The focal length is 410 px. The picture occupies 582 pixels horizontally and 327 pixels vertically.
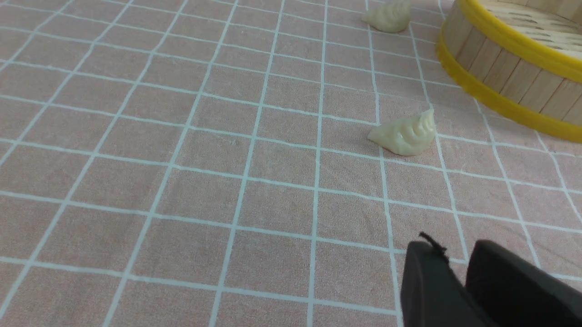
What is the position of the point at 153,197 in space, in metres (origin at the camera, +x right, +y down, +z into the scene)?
(-0.085, 0.017, 0.249)

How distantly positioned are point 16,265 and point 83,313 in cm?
4.5

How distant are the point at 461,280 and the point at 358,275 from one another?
0.056 meters

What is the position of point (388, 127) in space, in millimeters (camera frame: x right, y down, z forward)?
(74, -32, 320)

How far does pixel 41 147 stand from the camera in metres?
0.262

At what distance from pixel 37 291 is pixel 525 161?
0.341 metres

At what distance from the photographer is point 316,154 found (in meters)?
0.297

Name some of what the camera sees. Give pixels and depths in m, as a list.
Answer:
- steamer (509,68): 0.349 m

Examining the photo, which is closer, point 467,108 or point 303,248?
point 303,248

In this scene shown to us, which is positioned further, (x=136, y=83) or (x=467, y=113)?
(x=467, y=113)

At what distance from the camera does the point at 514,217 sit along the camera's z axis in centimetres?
28.5

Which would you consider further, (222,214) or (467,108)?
(467,108)

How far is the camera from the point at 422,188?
0.950ft

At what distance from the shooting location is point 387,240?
25.4 centimetres

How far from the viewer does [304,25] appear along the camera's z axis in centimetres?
42.8

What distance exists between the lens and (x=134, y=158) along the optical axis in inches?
10.56

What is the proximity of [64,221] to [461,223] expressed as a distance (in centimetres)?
24.3

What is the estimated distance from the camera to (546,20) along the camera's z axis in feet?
1.541
